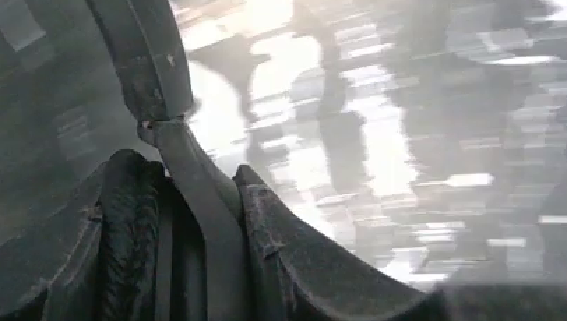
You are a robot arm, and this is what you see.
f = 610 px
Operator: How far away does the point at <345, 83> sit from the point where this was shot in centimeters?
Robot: 26.4 centimeters.
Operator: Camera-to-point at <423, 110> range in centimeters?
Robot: 27.5 centimeters.
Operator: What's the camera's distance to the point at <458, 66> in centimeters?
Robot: 27.4 centimeters.
